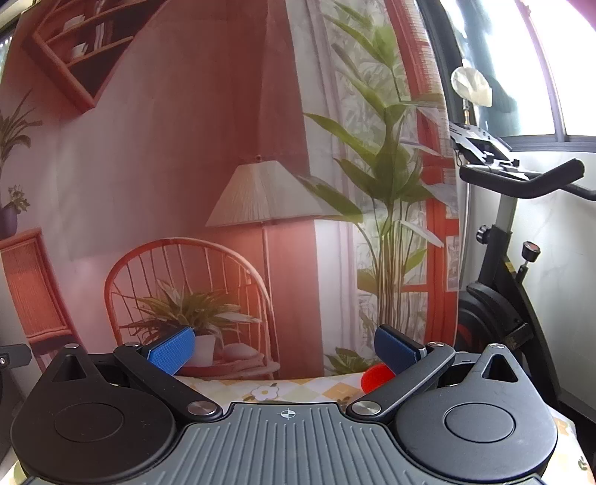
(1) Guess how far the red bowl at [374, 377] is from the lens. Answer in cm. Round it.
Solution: Depth: 47 cm.
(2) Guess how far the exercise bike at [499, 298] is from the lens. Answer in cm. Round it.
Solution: Depth: 62 cm.
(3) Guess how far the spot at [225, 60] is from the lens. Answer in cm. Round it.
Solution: Depth: 50 cm.
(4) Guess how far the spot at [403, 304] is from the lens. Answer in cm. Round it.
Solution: Depth: 66 cm.
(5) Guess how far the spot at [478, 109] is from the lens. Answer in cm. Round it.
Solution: Depth: 106 cm.
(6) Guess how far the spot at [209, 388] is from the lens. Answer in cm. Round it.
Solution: Depth: 53 cm.
